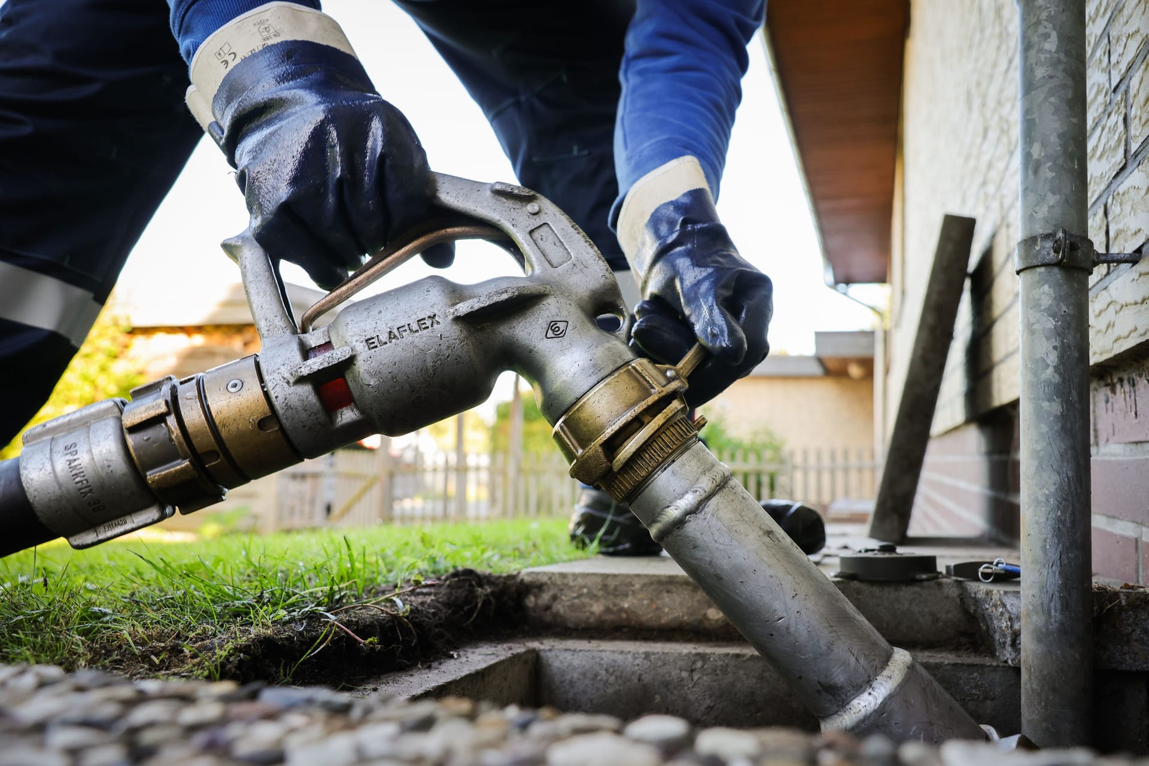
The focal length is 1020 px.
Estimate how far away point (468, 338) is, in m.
0.772
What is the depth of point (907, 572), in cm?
100.4
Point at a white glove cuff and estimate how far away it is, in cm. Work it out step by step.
Position in the image: (650, 200)
Edges: (623, 254), (689, 155)
Apparent size = √((689 − 623)² + (254 − 155)²) = 119 px
Actual size ≈ 10.8 cm
Depth = focal length × actual size ÷ apparent size = 1020 × 10.8 ÷ 119 = 92.6 cm
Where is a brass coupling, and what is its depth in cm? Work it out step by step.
Position in the image: (203, 434)
Edges: (128, 448), (277, 418)
Apparent size = √((277 − 128)² + (448 − 418)²) = 152 px
Actual size ≈ 11.7 cm
Depth = focal length × actual size ÷ apparent size = 1020 × 11.7 ÷ 152 = 78.5 cm
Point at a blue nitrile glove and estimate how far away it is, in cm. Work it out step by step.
Position in the image: (692, 282)
Edges: (653, 171), (729, 385)
Apparent size = √((729 − 653)² + (385 − 171)²) = 227 px
Actual size ≈ 19.5 cm
Depth = focal length × actual size ÷ apparent size = 1020 × 19.5 ÷ 227 = 87.6 cm
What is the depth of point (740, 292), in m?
0.872
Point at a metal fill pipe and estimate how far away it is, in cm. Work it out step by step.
Position in the image: (793, 609)
Edges: (651, 478), (941, 739)
Apparent size = √((941 − 651)² + (739 − 478)²) = 390 px
Actual size ≈ 26.9 cm
Depth = focal length × actual size ÷ apparent size = 1020 × 26.9 ÷ 390 = 70.4 cm
